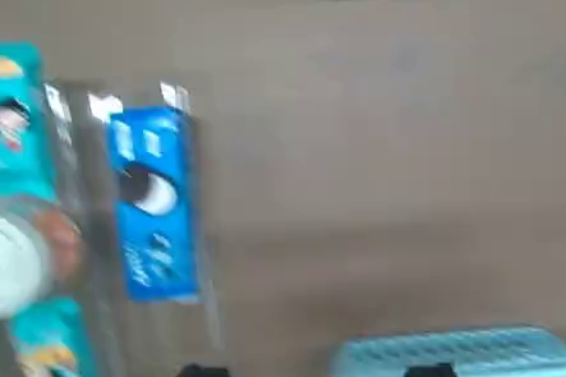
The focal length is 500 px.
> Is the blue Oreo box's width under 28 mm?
no
